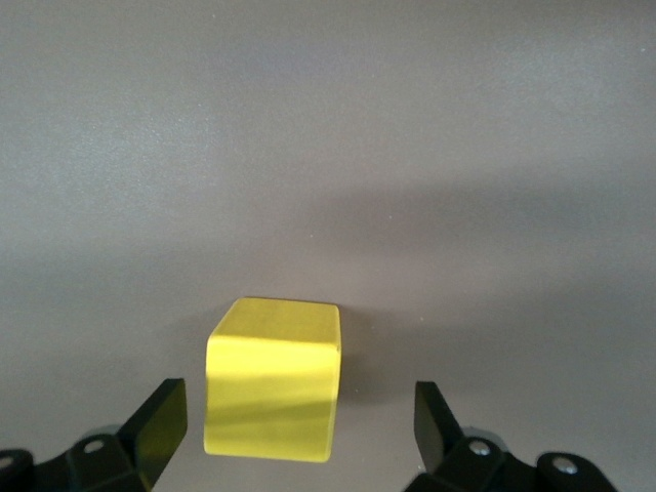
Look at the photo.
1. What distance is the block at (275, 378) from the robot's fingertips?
Distance is 0.023 metres.
